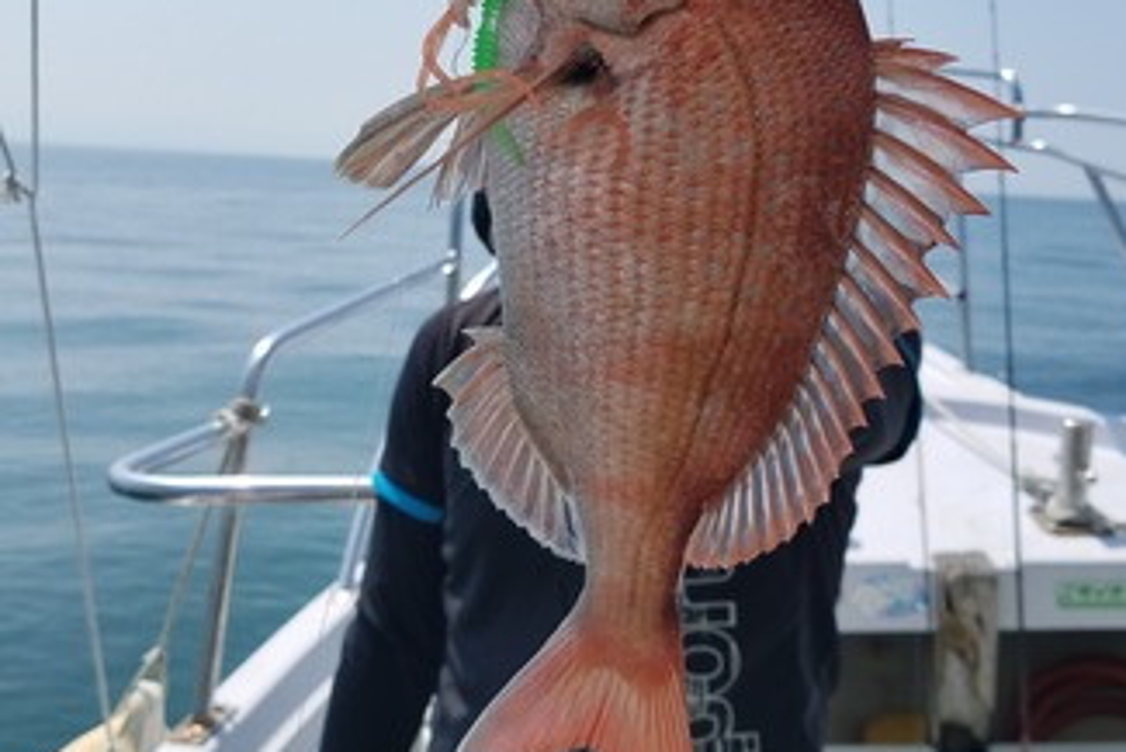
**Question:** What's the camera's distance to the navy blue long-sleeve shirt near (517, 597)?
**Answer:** 180.2 cm.

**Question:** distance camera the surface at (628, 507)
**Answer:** 118.9 cm.

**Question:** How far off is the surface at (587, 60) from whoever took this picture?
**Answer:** 112.8 cm.

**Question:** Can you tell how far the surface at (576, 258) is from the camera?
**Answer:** 114.4 cm.

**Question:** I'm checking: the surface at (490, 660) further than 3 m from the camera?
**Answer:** No.

